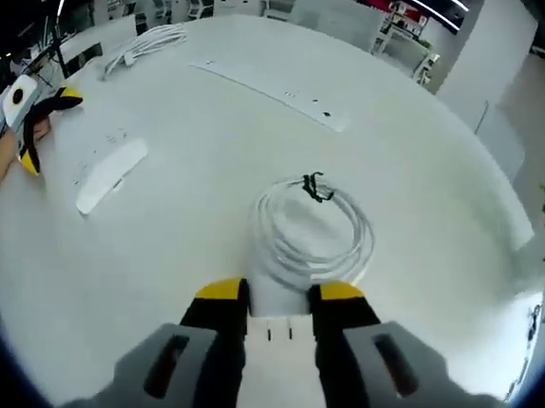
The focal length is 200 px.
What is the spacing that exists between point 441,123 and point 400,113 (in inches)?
8.13

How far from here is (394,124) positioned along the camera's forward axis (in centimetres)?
28.2

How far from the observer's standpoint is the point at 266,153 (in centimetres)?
19.7

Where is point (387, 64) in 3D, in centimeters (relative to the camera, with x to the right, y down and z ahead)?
(44.2, -53.4, 53.9)

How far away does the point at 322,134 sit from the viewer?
226 mm

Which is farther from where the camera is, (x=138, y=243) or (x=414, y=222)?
(x=414, y=222)

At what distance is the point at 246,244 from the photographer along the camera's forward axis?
5.92 inches

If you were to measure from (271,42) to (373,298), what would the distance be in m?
0.572

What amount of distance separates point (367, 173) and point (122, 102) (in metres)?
0.360

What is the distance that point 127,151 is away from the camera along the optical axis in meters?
0.147

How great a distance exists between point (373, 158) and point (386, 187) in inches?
1.66

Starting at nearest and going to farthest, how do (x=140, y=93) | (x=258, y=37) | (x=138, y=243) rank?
1. (x=138, y=243)
2. (x=140, y=93)
3. (x=258, y=37)

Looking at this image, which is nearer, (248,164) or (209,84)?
(248,164)

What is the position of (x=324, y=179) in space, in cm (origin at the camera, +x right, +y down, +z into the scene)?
(5.1, -2.4, 19.2)

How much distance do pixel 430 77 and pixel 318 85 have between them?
8.038 ft

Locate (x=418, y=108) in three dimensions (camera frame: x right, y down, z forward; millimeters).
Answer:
(367, -237, 364)

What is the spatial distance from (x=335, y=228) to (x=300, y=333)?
3.65 inches

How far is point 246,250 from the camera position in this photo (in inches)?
5.84

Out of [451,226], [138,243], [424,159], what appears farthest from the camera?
[424,159]

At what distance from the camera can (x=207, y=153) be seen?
0.186 meters

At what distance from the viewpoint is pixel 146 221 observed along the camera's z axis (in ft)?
0.471

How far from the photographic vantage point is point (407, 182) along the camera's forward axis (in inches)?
8.47
